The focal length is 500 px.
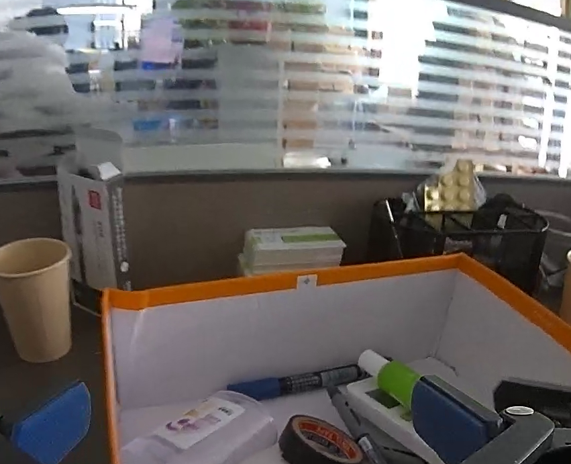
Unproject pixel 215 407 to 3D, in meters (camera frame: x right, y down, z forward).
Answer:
(-0.040, 0.101, 0.277)

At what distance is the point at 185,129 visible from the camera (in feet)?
1.582

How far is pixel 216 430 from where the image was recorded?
10.13 inches

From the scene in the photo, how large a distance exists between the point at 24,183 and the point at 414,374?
39.7cm

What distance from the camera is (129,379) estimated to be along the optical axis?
0.337m

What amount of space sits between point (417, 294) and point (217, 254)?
0.222m

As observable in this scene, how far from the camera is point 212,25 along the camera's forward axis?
1.481 feet

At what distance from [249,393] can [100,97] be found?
30.6cm

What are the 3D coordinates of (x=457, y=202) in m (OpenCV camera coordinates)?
(0.198, -0.035, 0.555)

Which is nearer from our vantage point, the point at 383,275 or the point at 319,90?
the point at 383,275

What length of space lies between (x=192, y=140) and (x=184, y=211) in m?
0.073

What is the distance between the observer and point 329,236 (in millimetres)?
522

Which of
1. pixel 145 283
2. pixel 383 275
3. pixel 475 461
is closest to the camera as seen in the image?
pixel 475 461

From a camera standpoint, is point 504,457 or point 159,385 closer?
point 504,457

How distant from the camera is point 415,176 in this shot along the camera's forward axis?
55.2 cm

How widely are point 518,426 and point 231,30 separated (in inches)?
17.73

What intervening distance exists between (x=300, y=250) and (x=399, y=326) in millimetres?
134

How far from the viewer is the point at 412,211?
0.507 meters

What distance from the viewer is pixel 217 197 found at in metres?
0.505

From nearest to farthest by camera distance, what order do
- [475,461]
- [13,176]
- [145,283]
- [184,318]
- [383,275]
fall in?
[475,461] < [184,318] < [383,275] < [13,176] < [145,283]

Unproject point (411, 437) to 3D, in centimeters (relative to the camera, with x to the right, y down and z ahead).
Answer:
(8.4, 13.3, 30.1)

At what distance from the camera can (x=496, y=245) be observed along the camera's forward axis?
48.8 centimetres

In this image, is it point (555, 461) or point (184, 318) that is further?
point (184, 318)
